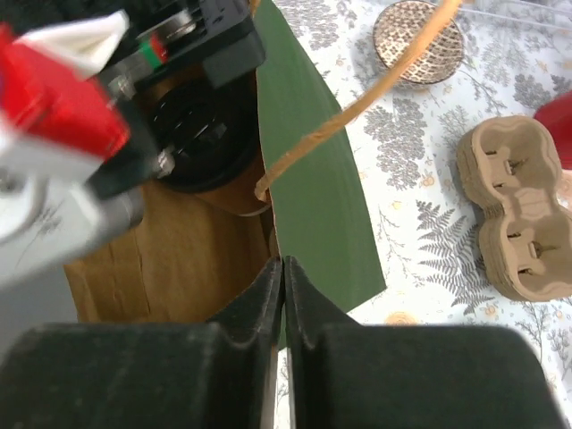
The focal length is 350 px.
Q: Which is at less depth: the spot at (189, 123) or the spot at (62, 113)?
A: The spot at (62, 113).
Q: The spot at (517, 143) is how far from the camera? No need to be exact.
A: Roughly 433 mm.
Q: In this picture, how far from the camera is the spot at (201, 132)? No need to be exact.
A: Roughly 218 mm.
Q: How much is the distance from the spot at (62, 113) to the spot at (517, 143)? No need to be exact.
A: Roughly 503 mm.
Q: Which lies at a shorter distance from the camera: the spot at (464, 227) or the spot at (503, 225)?
A: The spot at (503, 225).
Q: So how far away from us is the spot at (461, 65) in this picture? No need to be exact.
A: Roughly 504 mm.
Q: The spot at (201, 132) to the spot at (464, 227), how far? No need to be exact.
A: Roughly 381 mm.
Q: If you measured straight from the spot at (189, 123) to the spot at (503, 225) with a ruler, what would you get? No need to be exact.
A: Roughly 352 mm.
